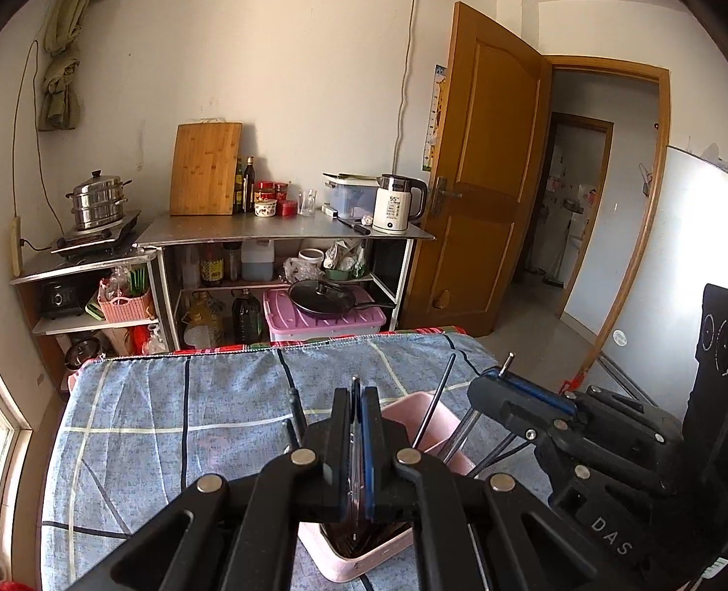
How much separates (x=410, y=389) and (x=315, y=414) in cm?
16.0

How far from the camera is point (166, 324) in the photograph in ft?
3.269

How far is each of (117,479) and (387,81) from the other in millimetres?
1778

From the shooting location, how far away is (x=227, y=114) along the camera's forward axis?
1113 millimetres

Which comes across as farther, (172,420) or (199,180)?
(199,180)

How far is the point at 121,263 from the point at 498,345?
7.025 feet

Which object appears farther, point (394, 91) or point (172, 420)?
point (394, 91)

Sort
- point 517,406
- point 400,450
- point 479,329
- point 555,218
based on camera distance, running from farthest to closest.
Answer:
point 555,218
point 479,329
point 517,406
point 400,450

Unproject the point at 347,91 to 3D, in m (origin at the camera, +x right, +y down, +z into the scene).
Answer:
(-0.074, -1.022, 1.265)

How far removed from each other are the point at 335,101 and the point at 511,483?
1587 millimetres

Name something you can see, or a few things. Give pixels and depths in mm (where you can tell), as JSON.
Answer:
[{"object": "clothed table", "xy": [170, 422], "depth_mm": 318}, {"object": "steel shelf", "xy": [279, 229], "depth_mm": 1124}, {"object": "wooden door", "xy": [486, 176], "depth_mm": 1385}, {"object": "thin metal stick", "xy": [354, 452]}, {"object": "pink divided holder", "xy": [425, 406]}, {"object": "kettle", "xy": [397, 203], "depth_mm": 1169}]

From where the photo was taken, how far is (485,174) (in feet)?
4.511

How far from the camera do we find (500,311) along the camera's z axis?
2.427 m

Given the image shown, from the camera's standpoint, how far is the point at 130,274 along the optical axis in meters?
0.893

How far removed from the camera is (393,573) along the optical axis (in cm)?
20.3

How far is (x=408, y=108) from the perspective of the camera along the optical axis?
1.420 meters

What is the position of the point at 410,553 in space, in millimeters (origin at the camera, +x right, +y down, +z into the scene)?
(51, 264, 226)

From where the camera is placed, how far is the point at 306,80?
1170 millimetres
